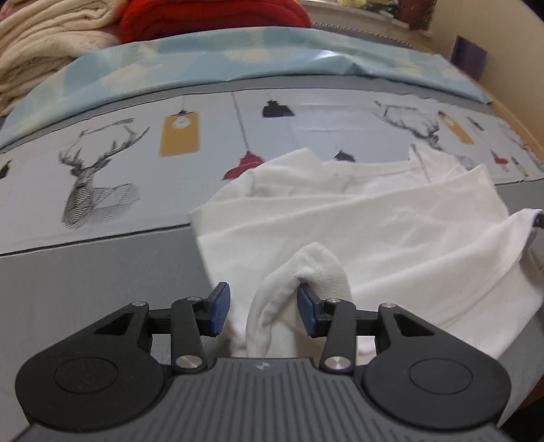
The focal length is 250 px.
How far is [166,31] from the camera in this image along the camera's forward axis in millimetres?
498

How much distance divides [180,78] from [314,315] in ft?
1.791

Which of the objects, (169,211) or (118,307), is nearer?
(118,307)

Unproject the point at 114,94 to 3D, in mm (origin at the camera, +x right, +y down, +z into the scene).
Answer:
(-325, -289, 416)

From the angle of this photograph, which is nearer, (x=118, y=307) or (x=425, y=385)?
(x=425, y=385)

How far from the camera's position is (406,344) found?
0.211 feet

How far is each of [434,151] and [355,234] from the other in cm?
29.9

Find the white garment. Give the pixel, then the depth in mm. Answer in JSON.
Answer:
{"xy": [357, 231], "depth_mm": 230}

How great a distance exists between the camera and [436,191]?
280 millimetres

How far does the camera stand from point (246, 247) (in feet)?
0.684

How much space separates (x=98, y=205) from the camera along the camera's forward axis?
0.875ft

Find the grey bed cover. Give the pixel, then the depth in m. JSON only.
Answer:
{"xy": [85, 282], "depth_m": 0.209}

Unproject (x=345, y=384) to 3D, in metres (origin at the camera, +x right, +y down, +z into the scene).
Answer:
(0.020, 0.038, 0.052)

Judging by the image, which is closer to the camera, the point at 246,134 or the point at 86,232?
the point at 86,232

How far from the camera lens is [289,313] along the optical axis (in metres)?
0.154

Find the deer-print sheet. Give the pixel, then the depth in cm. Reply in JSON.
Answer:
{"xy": [95, 177], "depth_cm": 29.4}

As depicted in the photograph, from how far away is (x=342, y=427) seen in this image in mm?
39

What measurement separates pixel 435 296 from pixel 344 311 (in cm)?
16.2

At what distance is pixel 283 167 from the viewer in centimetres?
26.1

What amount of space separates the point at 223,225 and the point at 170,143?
19.9 cm
